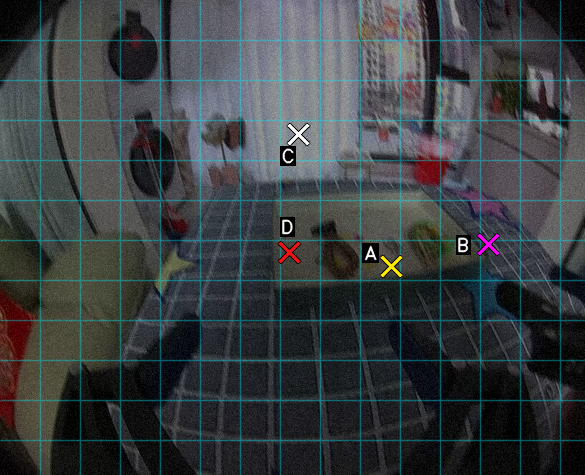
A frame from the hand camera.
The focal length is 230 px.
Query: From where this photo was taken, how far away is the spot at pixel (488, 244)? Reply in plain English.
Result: I'd estimate 29.3 centimetres.
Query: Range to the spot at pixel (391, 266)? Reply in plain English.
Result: Close to 26.9 centimetres.
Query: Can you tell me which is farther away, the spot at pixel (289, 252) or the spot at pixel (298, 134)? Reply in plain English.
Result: Looks like the spot at pixel (298, 134).
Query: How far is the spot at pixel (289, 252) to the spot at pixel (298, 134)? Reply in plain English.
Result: That's roughly 168.0 centimetres.
